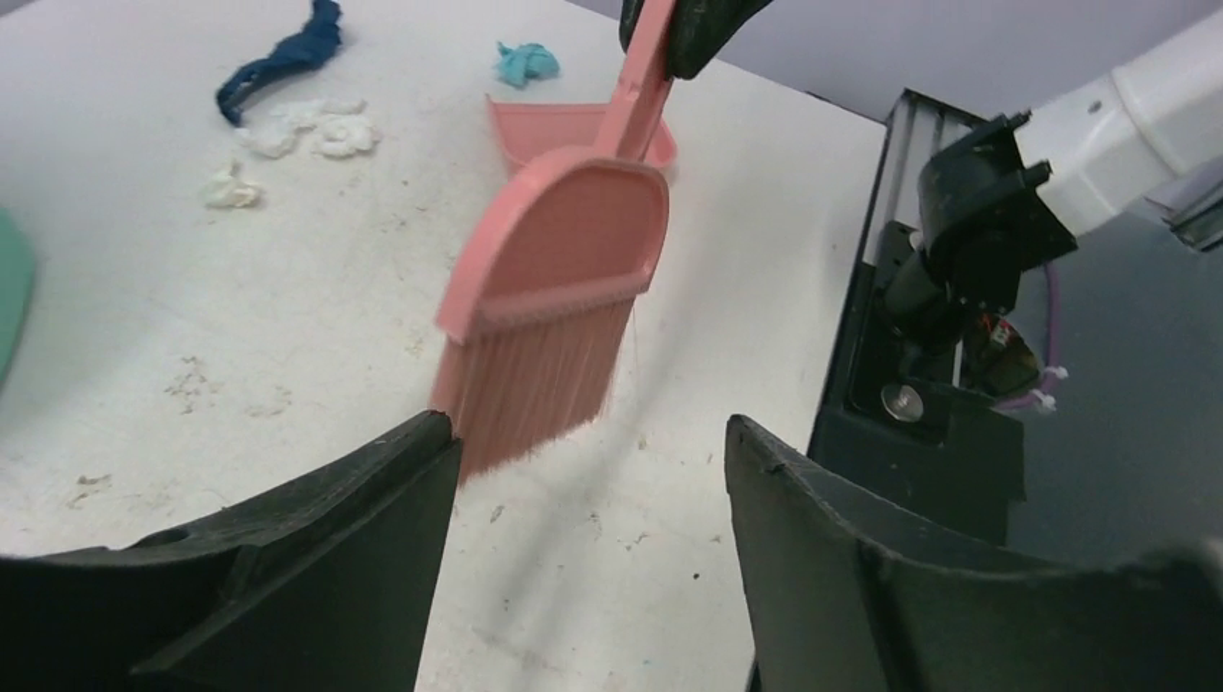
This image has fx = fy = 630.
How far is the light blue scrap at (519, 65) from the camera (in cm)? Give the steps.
Physical size ≈ 5.6 cm
Edge pixels: (495, 65), (558, 65)
Size in the image = 558 - 495 = 63 px
Distance = focal length · physical size / size in the image = 630 · 5.6 / 63 = 56.0 cm
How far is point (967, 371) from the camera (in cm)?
46.6
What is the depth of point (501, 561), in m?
0.332
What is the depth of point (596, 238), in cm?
20.0
